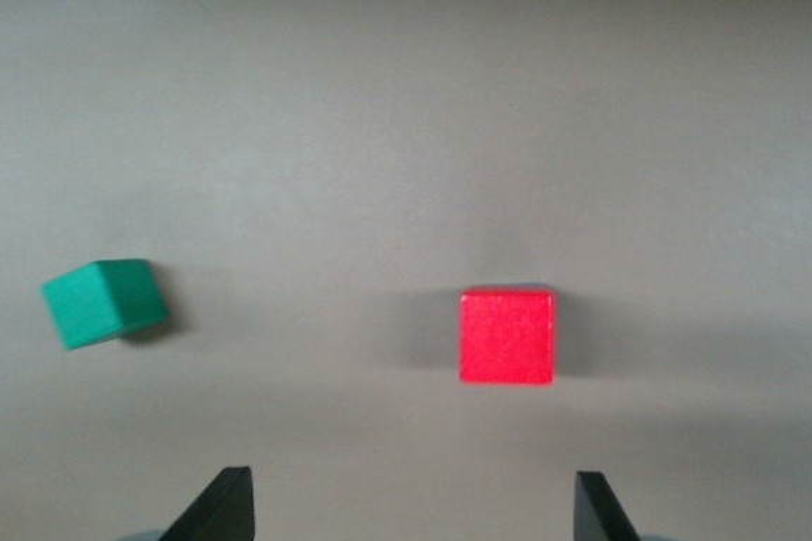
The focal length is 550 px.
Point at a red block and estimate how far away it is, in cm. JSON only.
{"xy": [503, 322], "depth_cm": 30.3}
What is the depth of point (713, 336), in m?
0.371
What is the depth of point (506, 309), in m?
0.303
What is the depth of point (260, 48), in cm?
39.3
